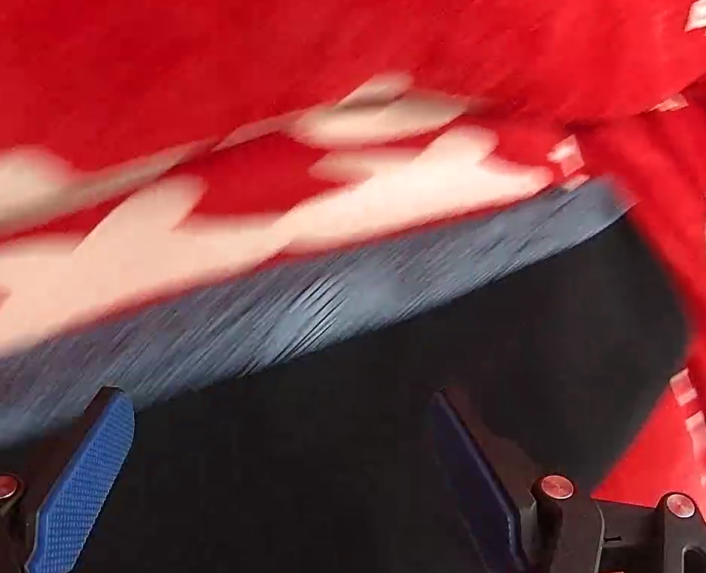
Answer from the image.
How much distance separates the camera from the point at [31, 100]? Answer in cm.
11.1 cm
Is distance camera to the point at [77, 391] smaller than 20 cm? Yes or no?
yes
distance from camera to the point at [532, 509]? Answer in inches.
3.0 in
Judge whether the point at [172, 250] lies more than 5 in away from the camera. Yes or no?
yes
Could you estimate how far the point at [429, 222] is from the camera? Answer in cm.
21.8 cm
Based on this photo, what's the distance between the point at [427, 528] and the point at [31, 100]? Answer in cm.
20.0 cm
